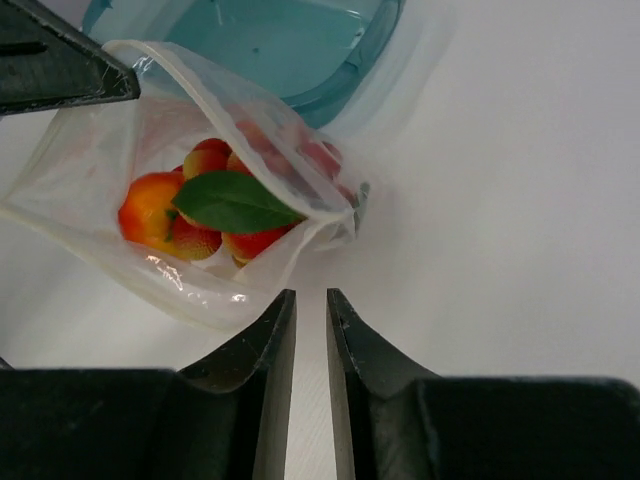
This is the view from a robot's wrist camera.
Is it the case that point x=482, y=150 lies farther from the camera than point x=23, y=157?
No
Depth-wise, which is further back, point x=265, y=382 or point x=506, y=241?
Point x=506, y=241
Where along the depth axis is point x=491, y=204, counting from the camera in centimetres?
About 37.9 centimetres
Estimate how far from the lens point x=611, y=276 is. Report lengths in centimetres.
About 33.5 centimetres
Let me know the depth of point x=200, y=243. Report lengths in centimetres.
About 26.5 centimetres
